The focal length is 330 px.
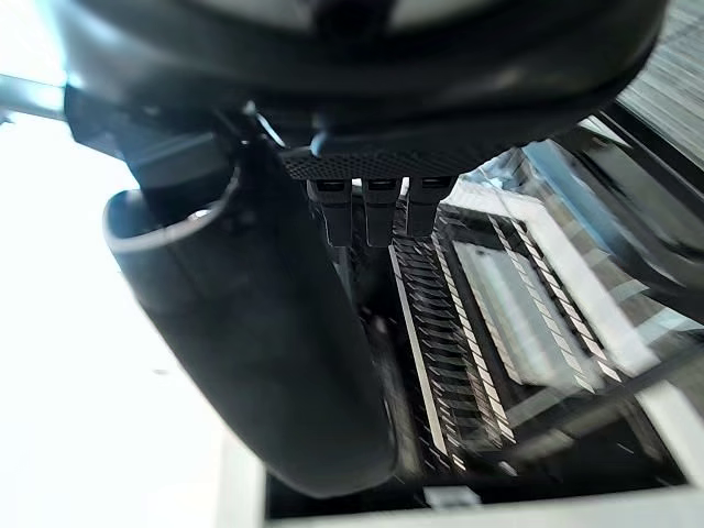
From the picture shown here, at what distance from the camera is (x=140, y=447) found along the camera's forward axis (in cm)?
74.5

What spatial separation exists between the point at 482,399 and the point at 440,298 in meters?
0.169

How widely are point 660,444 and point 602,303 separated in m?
0.273

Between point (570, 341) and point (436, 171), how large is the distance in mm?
621

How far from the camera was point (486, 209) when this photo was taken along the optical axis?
0.791 metres

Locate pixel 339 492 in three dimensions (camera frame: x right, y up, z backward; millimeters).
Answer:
(-4, -57, -85)

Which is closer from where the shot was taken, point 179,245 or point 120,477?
point 179,245

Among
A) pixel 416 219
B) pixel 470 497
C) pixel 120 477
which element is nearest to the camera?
pixel 416 219

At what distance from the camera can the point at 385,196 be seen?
0.433ft

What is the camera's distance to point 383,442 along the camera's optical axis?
84 millimetres

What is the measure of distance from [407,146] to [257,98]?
2.8 cm

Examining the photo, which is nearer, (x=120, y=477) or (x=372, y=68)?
(x=372, y=68)

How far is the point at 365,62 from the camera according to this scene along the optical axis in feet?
0.147

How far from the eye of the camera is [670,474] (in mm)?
453

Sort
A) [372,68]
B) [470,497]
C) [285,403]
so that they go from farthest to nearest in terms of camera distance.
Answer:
[470,497] → [285,403] → [372,68]

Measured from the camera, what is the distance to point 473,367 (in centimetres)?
48.2

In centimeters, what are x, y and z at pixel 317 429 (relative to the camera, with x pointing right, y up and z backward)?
(-0.8, -3.5, -7.2)

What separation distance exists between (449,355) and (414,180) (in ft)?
1.387

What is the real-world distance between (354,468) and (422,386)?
0.391 meters

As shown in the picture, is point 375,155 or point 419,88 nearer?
point 419,88

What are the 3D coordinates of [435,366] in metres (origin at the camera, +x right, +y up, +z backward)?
(0.113, -0.139, -0.470)

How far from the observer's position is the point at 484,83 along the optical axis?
0.048 metres

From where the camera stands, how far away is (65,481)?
26.20 inches
